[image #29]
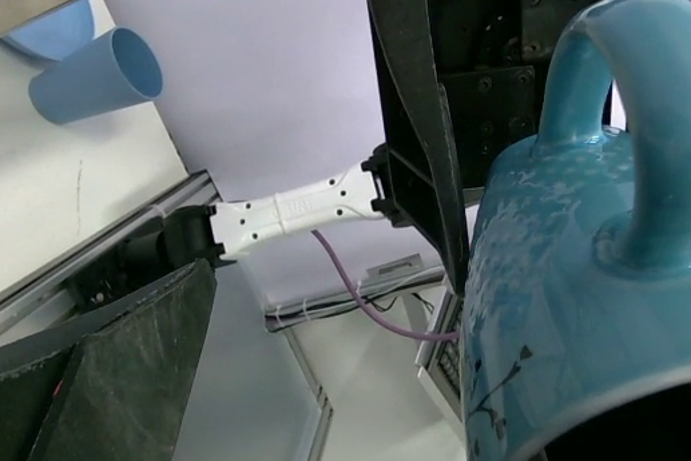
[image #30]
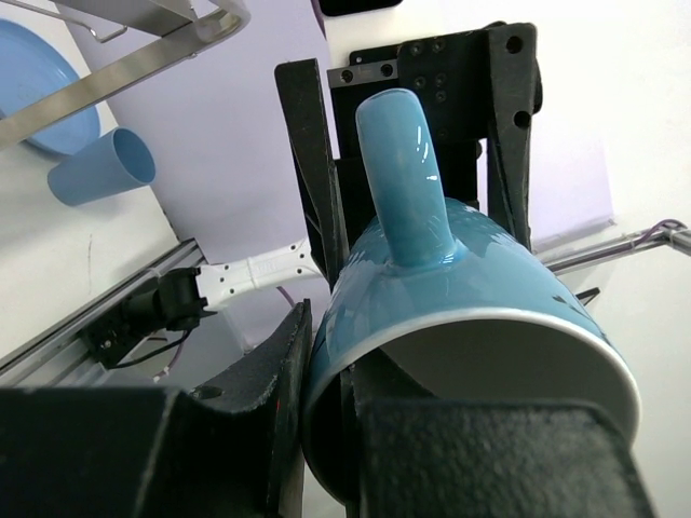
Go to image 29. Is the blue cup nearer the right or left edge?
left
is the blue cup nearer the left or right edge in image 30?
left
